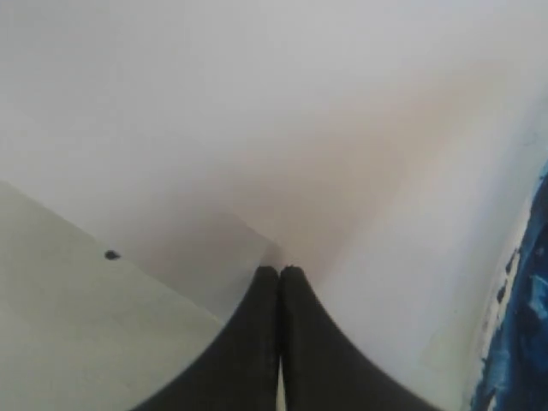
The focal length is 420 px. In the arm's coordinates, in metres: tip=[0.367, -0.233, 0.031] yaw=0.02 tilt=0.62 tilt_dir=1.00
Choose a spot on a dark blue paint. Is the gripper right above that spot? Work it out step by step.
Dark blue paint: pixel (515, 380)
Spot straight below the gripper: (265, 295)
Gap right in the image ≈ 0.093 m
Gap up in the image ≈ -0.032 m
Image right, in the arm's axes = (cos(yaw), sin(yaw)) = (cos(0.02), sin(0.02)) = (1.000, 0.020)
Image up, in the arm's axes = (-sin(yaw), cos(yaw)) = (-0.020, 1.000)
Move = gap right · image right + gap up · image up = 0.093 · (1.000, 0.020) + (-0.032) · (-0.020, 1.000) = (0.094, -0.030) m
Goal = tip + move = (0.367, -0.233) + (0.094, -0.030) = (0.461, -0.263) m
Distance to move = √(0.094² + (-0.030)²) = 0.099 m
Lined up (within 0.02 m)? 0.099 ≥ 0.02, so no
